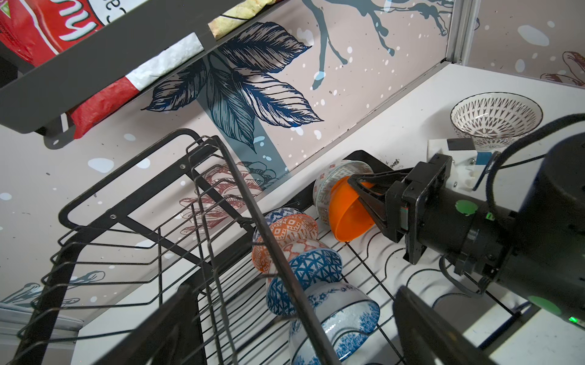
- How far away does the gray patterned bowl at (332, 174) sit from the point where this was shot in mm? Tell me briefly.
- About 334 mm from the camera.
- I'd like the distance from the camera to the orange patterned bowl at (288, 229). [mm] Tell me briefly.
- About 302 mm.
